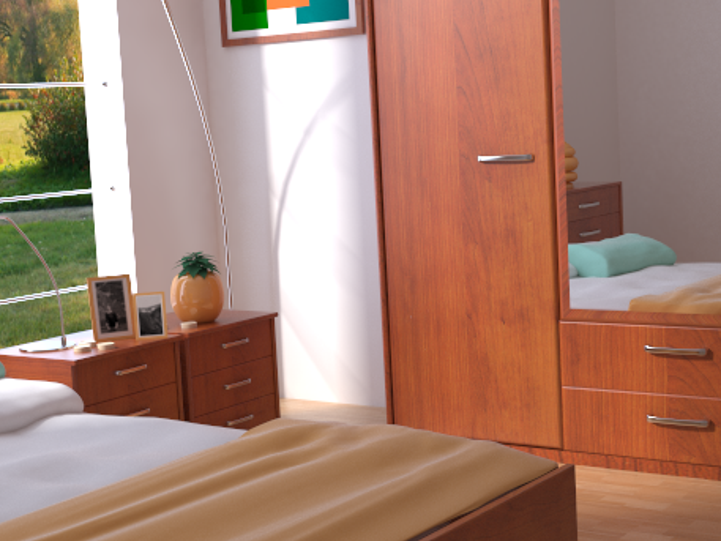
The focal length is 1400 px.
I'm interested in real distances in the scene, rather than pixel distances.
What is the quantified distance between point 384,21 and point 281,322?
141 cm

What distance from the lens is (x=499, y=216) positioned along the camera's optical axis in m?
4.15

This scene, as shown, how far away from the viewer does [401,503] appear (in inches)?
104

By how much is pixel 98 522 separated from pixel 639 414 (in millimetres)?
1916

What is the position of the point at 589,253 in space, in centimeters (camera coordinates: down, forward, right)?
(-5, 399, 65)

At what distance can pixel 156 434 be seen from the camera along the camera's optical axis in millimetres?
3414

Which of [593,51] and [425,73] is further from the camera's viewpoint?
[425,73]

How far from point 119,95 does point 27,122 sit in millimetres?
1869

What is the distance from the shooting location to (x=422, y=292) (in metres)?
4.34

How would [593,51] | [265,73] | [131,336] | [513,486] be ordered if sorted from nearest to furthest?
[513,486] < [593,51] < [131,336] < [265,73]

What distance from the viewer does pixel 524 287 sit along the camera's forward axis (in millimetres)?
4131

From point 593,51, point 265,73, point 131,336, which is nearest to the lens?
point 593,51

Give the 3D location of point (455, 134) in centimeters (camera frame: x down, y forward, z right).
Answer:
(-41, 420, 28)

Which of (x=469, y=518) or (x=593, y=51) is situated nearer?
(x=469, y=518)

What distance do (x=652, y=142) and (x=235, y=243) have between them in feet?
6.52

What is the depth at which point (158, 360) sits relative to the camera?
13.5 feet

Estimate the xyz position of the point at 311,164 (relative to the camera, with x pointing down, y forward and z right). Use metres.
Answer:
(-0.39, 5.10, -0.18)

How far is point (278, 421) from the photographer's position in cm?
333

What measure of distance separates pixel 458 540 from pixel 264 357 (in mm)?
2040

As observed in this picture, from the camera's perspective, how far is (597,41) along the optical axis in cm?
390

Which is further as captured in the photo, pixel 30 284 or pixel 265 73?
pixel 30 284

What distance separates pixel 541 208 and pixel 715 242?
0.53m

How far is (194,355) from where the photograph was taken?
426 cm
